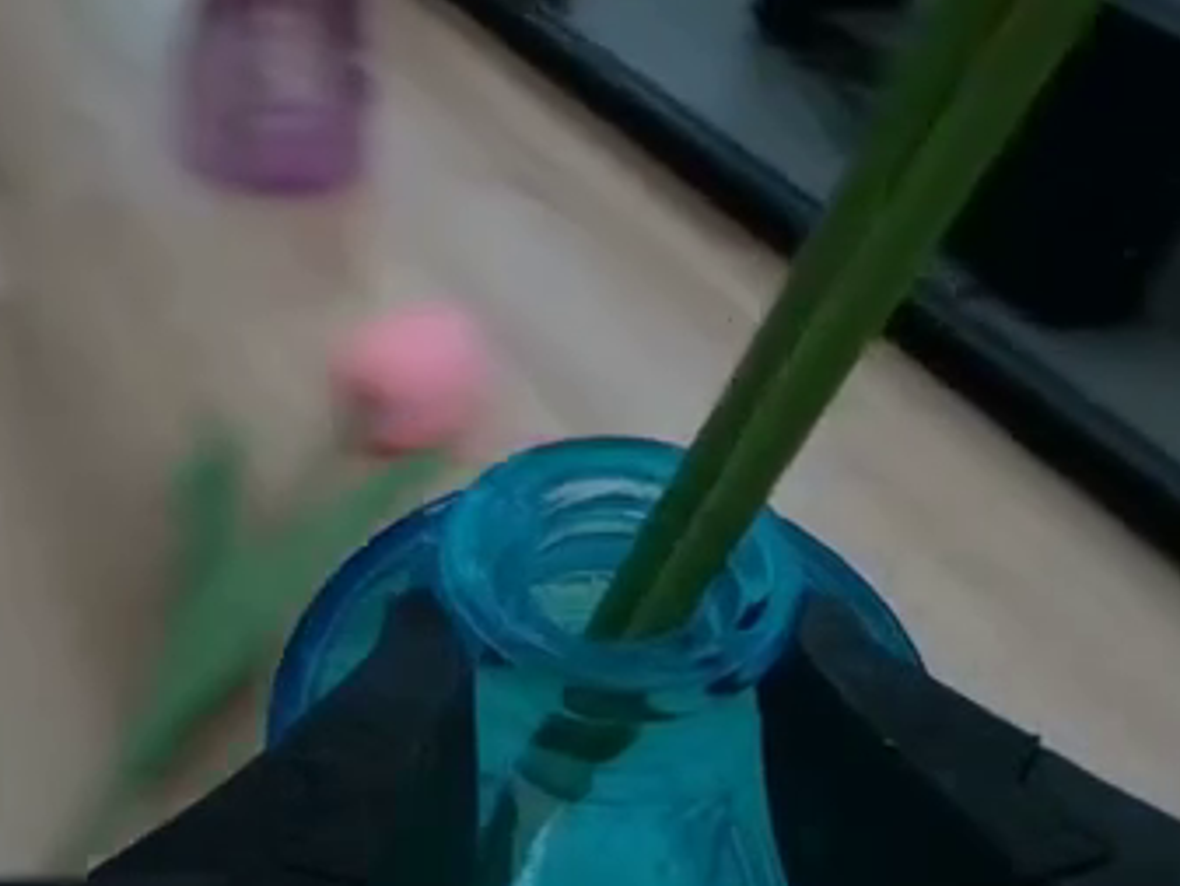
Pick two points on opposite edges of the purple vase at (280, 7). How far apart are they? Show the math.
Physical size ≈ 4.8 cm
Edge pixels: (201, 7), (355, 7)
Size in the image = 355 − 201 = 154 px
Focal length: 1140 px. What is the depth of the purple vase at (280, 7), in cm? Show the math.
Distance from the camera = focal length × physical size / size in the image = 1140 × 4.8 / 154 = 35.5 cm
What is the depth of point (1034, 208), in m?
2.104
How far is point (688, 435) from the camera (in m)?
0.328
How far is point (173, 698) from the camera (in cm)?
21.6
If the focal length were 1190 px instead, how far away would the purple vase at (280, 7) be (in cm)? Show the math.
Distance from the camera = focal length × physical size / size in the image = 1190 × 4.8 / 154 = 37.1 cm
